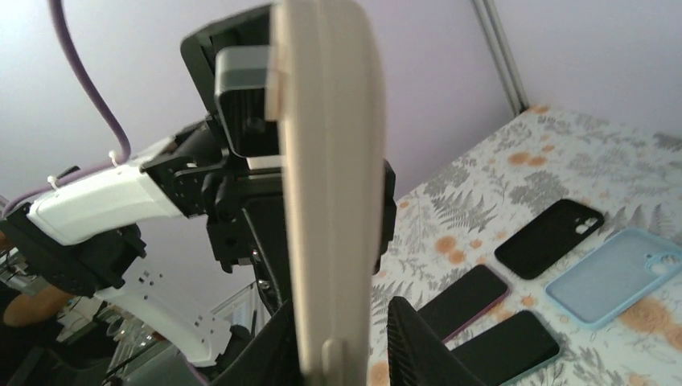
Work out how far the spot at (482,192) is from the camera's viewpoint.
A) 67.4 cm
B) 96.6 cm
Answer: A
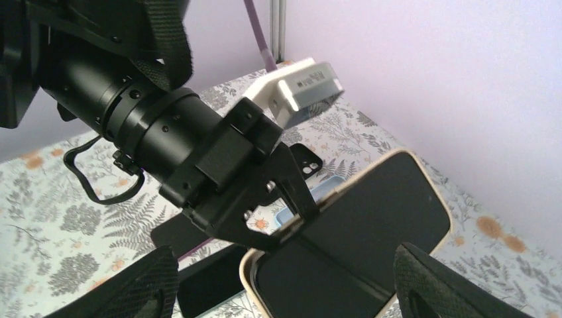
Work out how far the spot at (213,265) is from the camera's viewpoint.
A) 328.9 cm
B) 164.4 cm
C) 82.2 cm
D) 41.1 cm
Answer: D
